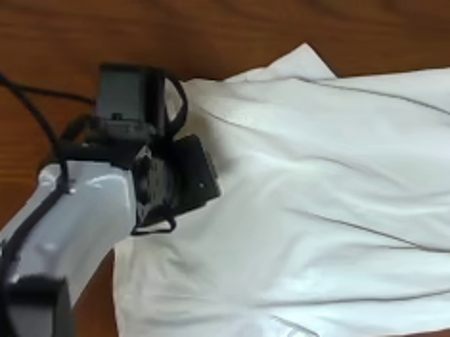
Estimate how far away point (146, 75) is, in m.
0.742
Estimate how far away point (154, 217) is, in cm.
85.2
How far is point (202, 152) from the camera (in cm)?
84.1
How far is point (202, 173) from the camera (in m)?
0.842
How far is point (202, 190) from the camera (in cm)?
84.3
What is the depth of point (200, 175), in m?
0.843
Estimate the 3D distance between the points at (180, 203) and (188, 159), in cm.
4.3
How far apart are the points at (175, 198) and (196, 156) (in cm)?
4.9
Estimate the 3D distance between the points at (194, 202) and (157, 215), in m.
0.039
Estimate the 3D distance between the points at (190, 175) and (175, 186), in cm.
3.9
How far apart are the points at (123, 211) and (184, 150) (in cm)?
21.2
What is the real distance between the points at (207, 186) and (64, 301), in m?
0.371
